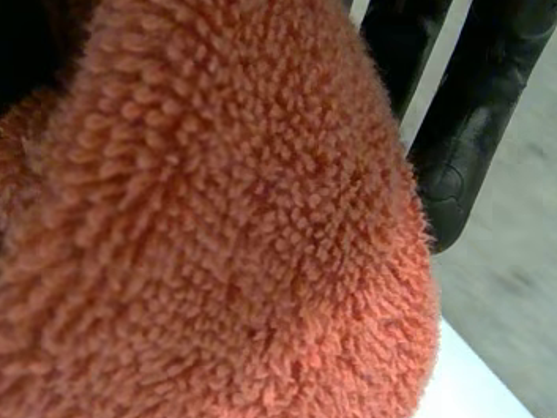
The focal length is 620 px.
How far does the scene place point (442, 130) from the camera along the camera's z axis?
13.1 centimetres

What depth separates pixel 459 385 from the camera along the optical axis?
1.508 feet

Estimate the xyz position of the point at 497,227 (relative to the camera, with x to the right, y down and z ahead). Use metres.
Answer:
(0.203, 0.018, 0.593)

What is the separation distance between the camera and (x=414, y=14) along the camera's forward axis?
138 mm

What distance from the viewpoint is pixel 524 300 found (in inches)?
22.95

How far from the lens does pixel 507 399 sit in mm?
545

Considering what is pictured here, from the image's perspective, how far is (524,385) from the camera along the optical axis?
1.906 feet

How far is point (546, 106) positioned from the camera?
0.580m

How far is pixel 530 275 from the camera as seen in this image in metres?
0.582

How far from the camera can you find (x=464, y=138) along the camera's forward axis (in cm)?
12.9

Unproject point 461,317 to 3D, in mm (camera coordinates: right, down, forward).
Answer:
(174, 104, 603)

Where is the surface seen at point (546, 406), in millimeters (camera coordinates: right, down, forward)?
(243, 180, 574)

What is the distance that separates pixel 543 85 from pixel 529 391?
0.279 metres
